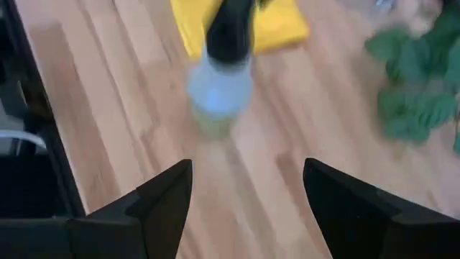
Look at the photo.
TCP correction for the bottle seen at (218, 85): Left: 21 millimetres / up: 16 millimetres.
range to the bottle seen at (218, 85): 229 millimetres.
